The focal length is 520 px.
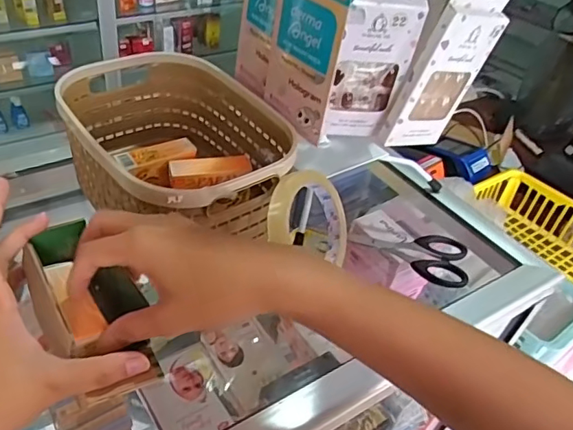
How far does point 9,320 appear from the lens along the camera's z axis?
283 millimetres

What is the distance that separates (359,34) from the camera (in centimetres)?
41.9

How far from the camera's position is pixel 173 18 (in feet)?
6.262

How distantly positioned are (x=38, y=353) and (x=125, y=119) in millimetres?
315

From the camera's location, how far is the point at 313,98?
440 millimetres

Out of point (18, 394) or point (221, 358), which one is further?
point (221, 358)

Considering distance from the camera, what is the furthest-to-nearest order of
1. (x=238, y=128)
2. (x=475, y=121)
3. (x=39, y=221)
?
(x=475, y=121)
(x=238, y=128)
(x=39, y=221)

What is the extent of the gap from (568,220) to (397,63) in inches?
24.38

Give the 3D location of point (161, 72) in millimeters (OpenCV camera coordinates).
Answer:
(-130, -147, 539)

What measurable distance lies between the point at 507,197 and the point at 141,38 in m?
1.417

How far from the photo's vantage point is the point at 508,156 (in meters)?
1.141

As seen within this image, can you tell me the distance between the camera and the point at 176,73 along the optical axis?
535 millimetres

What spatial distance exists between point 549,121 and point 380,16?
94.3 cm

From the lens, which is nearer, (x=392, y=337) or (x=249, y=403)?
(x=392, y=337)

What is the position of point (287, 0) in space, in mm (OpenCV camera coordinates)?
(0, -172, 431)

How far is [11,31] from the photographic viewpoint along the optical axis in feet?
5.330

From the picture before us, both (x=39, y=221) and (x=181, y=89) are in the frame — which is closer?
(x=39, y=221)

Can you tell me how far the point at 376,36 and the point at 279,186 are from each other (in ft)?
0.454

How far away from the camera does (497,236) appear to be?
534mm

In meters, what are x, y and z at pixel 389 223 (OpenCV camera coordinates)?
(0.115, 0.010, 0.606)

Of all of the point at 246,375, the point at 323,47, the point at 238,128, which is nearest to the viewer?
the point at 323,47

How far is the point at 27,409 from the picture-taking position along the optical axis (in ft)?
0.902

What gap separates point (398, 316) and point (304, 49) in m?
0.242
